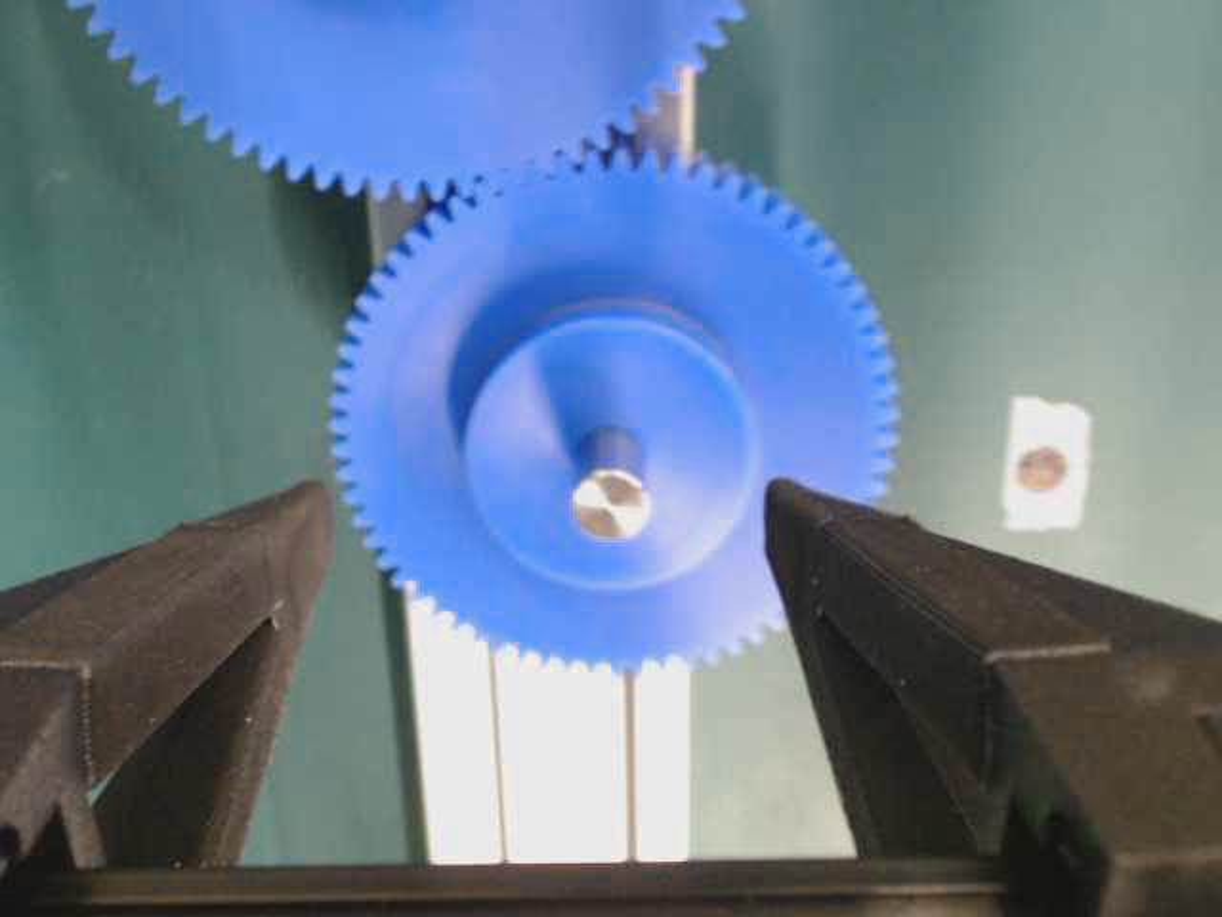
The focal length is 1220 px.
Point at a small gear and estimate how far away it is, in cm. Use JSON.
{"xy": [608, 344], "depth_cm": 20.5}
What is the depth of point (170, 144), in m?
0.254
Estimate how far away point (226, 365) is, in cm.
27.5
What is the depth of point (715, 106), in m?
0.249
